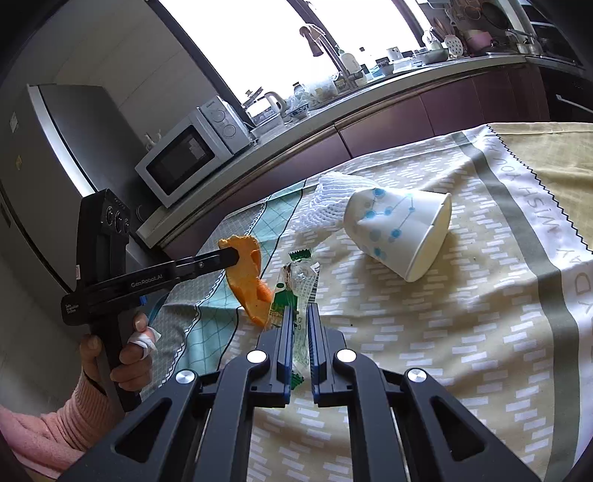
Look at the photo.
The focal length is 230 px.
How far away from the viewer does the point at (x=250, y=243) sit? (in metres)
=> Estimated at 0.211 metres.
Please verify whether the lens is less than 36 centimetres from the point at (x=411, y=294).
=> yes
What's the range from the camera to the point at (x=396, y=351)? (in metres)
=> It's 0.125 metres away.
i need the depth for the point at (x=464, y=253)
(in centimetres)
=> 14.5 centimetres.
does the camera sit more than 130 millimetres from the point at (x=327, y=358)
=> no
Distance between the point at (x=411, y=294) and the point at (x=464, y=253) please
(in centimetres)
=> The distance is about 5.7 centimetres.
